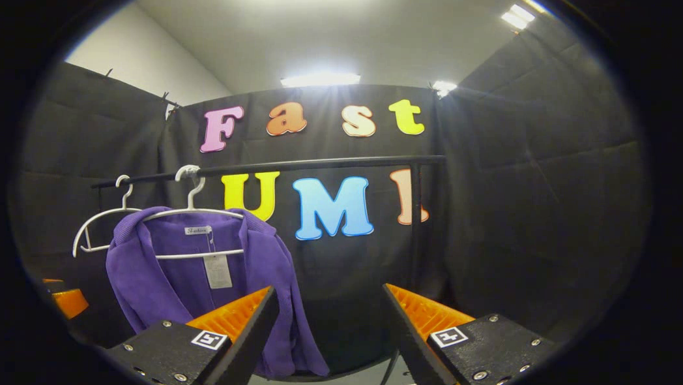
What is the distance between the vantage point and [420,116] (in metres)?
1.111

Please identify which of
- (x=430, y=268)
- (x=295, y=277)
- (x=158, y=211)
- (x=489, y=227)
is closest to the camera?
(x=158, y=211)

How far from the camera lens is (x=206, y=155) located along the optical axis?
0.987 meters

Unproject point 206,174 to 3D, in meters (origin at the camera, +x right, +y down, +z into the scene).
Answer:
(-0.239, -0.037, 0.314)

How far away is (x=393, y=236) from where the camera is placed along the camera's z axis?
913mm

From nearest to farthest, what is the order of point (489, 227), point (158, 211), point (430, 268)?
point (158, 211)
point (489, 227)
point (430, 268)

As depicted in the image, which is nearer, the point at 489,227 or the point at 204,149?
the point at 489,227

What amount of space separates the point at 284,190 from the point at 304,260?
1.208ft

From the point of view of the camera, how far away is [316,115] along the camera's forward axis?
3.540 feet

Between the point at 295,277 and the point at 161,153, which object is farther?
the point at 161,153

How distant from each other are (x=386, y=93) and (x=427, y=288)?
1286mm

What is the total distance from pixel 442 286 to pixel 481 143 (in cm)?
81.8

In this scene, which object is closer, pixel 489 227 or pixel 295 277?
pixel 295 277

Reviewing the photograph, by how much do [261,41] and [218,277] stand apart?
237.2 centimetres

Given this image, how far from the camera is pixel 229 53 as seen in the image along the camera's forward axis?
5.065 ft

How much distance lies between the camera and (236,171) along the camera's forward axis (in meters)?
0.317

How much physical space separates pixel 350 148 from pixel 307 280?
73.8 centimetres

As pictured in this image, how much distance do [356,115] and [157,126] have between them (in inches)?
53.60

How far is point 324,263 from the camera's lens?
856mm

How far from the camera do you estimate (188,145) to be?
99.6 centimetres

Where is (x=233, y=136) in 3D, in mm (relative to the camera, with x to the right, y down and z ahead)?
(-604, -364, 1027)

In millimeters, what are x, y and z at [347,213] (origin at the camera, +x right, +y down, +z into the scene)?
(28, 103, 919)

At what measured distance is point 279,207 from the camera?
2.984ft
